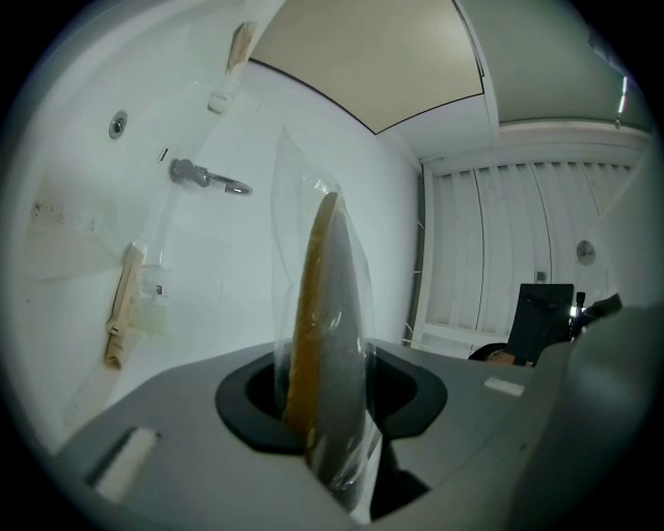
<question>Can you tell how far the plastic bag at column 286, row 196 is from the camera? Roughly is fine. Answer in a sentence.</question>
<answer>The camera is 0.6 metres from the plastic bag at column 286, row 196.</answer>
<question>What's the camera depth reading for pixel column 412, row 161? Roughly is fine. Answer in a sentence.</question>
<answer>I'd estimate 1.5 metres.</answer>
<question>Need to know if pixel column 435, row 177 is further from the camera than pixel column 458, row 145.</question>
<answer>Yep</answer>
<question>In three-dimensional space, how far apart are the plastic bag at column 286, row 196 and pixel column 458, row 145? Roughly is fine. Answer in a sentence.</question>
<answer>It comes to 2.0 metres.</answer>
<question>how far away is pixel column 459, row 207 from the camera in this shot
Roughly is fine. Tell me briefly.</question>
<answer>About 1.4 metres from the camera.</answer>
